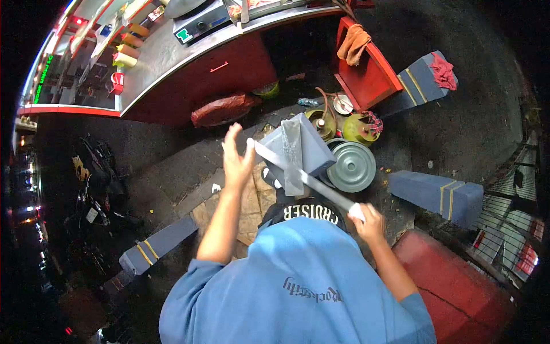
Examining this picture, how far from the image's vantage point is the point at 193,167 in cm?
168.4

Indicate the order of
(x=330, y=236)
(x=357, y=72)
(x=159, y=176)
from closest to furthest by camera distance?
(x=330, y=236)
(x=357, y=72)
(x=159, y=176)

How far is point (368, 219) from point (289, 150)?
301 millimetres

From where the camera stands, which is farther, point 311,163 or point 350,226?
point 350,226

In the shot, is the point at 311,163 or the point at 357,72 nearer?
the point at 311,163

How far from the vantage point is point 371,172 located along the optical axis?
96.7cm

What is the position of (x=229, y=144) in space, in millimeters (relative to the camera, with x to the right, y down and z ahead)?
(-129, -82, 433)

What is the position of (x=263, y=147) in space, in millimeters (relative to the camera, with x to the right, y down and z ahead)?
(-44, -77, 463)

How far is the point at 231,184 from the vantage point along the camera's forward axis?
1.407ft

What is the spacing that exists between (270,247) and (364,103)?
104.4cm

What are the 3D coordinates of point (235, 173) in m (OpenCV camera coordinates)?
(-0.109, -0.007, 0.426)

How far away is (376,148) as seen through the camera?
1.293 metres

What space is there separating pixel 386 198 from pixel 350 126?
71.4 centimetres

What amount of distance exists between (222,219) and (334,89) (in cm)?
144.5

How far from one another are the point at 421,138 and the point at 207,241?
2057 mm

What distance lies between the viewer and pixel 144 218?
6.048 feet

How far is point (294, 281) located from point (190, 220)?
1.556 m

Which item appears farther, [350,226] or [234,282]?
[350,226]

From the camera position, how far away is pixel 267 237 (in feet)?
1.448

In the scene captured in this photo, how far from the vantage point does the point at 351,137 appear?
43.95 inches

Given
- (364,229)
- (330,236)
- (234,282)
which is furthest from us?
(364,229)

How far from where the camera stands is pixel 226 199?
1.394 ft

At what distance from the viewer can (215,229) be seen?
16.26 inches
